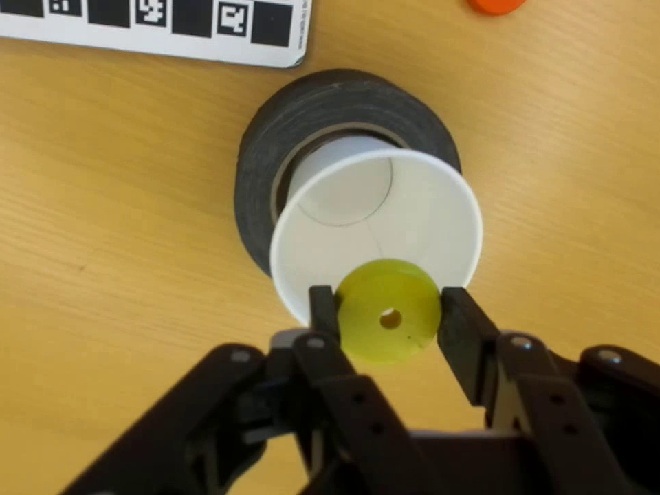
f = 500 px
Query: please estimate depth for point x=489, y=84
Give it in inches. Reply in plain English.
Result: Point x=489, y=84 is at a depth of 11.6 inches.
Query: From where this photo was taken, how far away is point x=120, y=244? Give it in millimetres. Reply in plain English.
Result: Point x=120, y=244 appears at a camera distance of 308 millimetres.
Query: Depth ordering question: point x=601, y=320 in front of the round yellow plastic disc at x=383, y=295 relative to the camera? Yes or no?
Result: No.
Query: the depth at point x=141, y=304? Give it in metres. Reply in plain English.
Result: From where the picture was taken, point x=141, y=304 is about 0.328 metres away.
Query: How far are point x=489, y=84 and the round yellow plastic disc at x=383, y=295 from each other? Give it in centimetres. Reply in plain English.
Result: The 3D distance between point x=489, y=84 and the round yellow plastic disc at x=383, y=295 comes to 18.3 centimetres.
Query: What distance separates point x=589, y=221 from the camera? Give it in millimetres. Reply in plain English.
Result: From the viewpoint of this photo, point x=589, y=221 is 344 millimetres away.
